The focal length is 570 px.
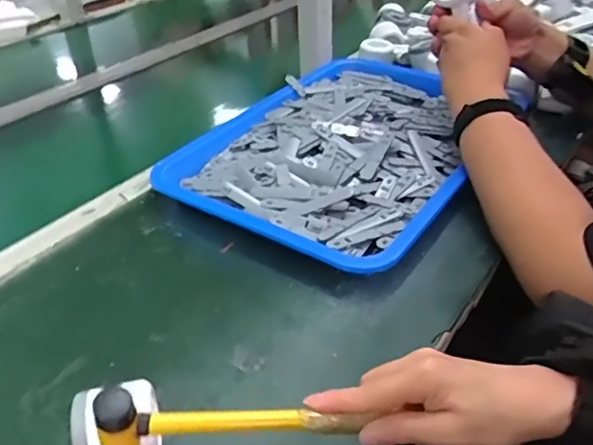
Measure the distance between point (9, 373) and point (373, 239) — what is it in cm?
35.8

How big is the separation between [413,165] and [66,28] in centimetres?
99.0

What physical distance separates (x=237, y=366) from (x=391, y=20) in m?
0.800

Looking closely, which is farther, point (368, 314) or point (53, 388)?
point (368, 314)

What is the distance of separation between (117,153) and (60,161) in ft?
0.885

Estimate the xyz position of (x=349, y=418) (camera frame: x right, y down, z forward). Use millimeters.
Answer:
(34, 126, 364)

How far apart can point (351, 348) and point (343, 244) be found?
11.2 cm

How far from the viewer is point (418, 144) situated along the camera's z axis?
711 millimetres

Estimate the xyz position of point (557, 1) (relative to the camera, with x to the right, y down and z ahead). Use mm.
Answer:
(517, -439, 1131)

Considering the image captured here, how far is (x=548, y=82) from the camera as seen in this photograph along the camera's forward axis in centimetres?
81.4

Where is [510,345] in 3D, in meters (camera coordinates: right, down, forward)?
(0.219, 0.126, 0.581)

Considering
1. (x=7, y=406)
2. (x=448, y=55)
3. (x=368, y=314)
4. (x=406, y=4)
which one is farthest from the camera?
(x=406, y=4)

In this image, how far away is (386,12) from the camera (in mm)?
1098

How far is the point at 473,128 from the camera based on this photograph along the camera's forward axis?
63.1cm

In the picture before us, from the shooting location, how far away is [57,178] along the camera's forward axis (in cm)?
125.5

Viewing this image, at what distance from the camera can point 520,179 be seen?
0.571 meters

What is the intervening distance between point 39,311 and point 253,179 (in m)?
0.265

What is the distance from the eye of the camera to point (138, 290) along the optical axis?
1.889 ft

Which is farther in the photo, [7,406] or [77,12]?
[77,12]

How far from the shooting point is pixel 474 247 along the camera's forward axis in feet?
1.960

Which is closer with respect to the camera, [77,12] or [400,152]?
[400,152]

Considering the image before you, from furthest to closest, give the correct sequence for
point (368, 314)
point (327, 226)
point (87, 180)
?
point (87, 180) → point (327, 226) → point (368, 314)

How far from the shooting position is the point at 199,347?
0.513 metres
